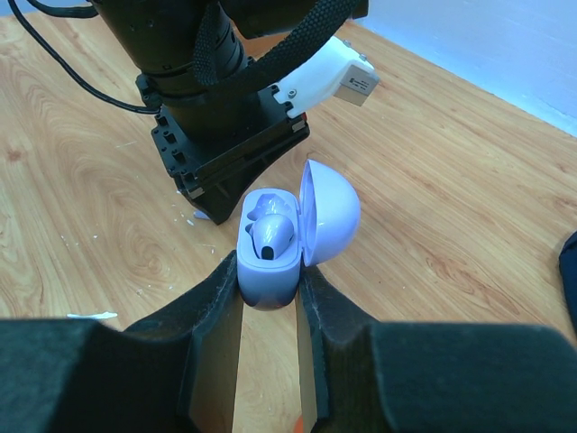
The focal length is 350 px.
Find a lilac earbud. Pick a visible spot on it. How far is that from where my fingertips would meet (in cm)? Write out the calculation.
Where the fingertips would meet: at (270, 260), depth ≈ 14.9 cm
Lilac earbud: at (271, 232), depth ≈ 10.9 cm
Forward = object depth - fingertip depth = 10.9 - 14.9 = -4.0 cm
Right of the fingertips ≈ 0.2 cm
Down from the fingertips ≈ -1.4 cm
Distance = √(forward² + right² + down²) = √((-4.0)² + 0.2² + (-1.4)²) = 4.2 cm
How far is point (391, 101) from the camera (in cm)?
48.6
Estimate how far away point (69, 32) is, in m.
0.525
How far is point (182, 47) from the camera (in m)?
0.166
